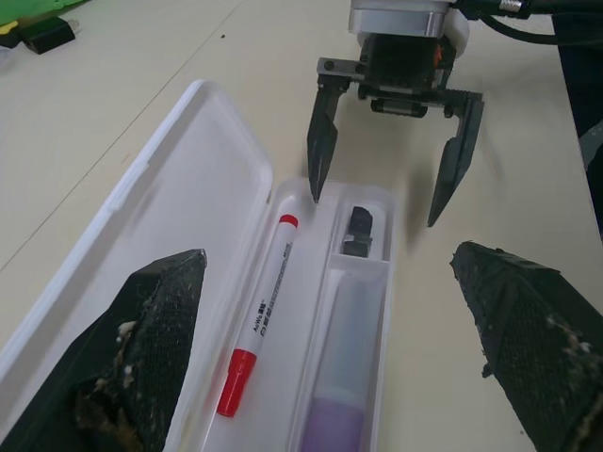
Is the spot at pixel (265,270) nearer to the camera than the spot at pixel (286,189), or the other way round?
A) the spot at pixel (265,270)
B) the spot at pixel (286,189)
A)
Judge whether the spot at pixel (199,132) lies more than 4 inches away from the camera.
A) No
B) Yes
B)
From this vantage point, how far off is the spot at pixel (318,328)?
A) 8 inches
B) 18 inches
A)
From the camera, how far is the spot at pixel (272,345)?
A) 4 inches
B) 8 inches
B)
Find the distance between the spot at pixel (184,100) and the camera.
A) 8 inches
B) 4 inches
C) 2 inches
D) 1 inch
A)
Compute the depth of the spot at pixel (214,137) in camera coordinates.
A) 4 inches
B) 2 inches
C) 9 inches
C)
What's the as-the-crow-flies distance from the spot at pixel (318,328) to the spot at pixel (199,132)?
5 inches
